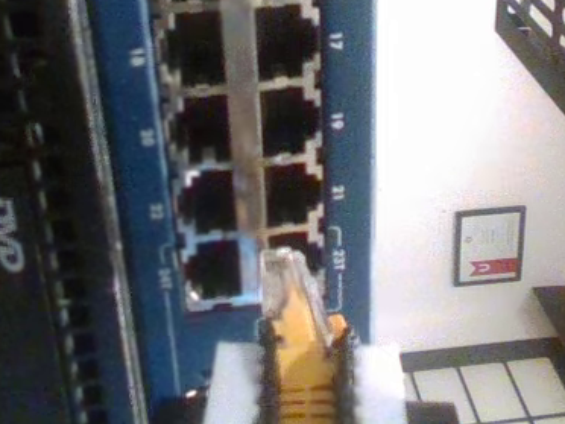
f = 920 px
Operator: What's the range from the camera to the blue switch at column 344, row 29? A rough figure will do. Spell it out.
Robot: fifteen centimetres
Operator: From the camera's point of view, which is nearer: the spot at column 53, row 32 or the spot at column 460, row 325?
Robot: the spot at column 53, row 32
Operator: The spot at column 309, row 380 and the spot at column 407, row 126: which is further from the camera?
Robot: the spot at column 407, row 126
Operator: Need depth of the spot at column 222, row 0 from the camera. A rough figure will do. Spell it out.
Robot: fourteen centimetres
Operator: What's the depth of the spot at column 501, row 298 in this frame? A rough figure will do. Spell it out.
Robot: six hundred twenty centimetres
